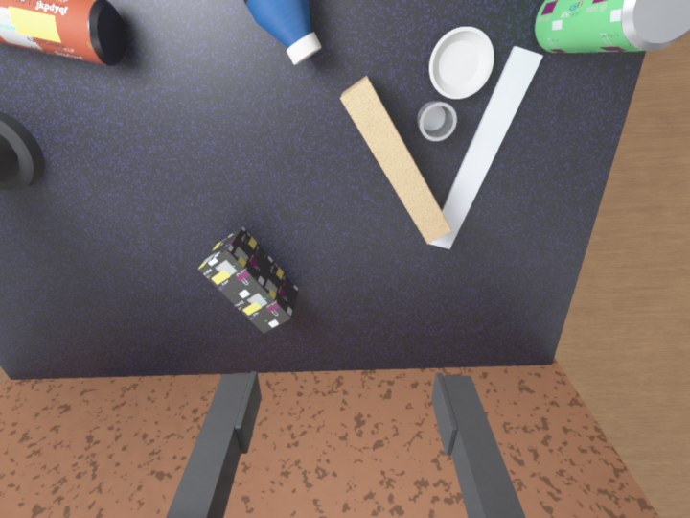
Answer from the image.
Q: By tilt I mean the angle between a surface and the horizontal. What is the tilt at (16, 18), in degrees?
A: 3
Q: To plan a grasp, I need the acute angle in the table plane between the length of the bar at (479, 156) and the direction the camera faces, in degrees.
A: 12
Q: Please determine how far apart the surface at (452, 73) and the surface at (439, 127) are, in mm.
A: 52
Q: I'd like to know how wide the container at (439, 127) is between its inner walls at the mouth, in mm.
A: 30
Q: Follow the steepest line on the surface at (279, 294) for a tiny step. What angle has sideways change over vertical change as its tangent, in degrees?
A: 0
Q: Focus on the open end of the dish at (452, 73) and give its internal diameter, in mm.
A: 55
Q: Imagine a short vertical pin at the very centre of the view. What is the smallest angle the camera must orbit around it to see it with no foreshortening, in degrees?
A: 60
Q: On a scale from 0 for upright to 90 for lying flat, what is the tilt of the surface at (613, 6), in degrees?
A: 0
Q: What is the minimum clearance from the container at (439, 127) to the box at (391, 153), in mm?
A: 20
